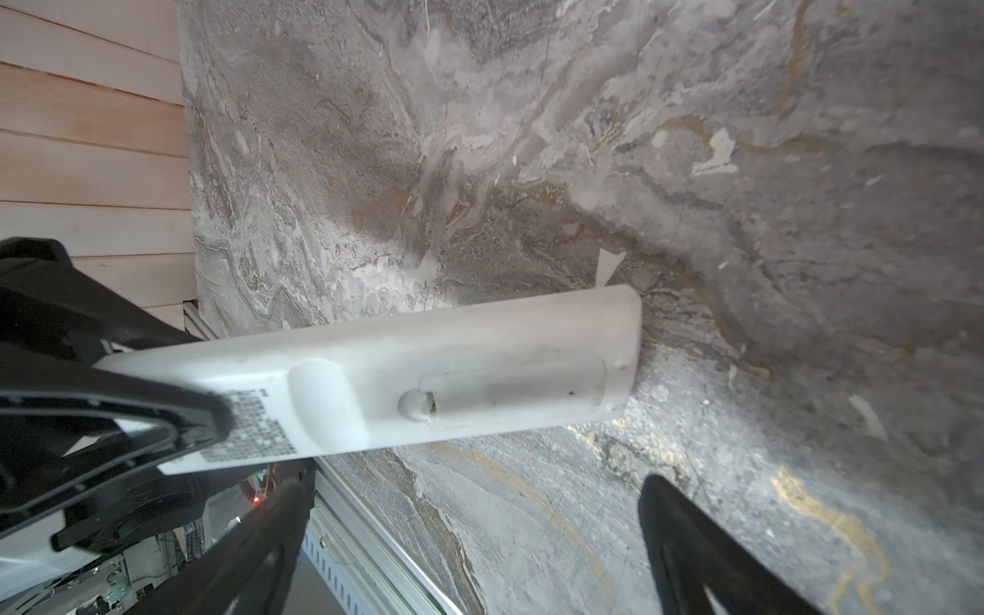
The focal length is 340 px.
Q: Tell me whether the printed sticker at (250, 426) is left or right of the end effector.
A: left
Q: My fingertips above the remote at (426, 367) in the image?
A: no
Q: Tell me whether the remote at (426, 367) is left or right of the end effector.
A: left
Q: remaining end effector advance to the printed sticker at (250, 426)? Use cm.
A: 2.6
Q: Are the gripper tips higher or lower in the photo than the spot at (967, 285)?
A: lower
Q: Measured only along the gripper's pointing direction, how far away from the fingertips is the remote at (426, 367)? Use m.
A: 0.027
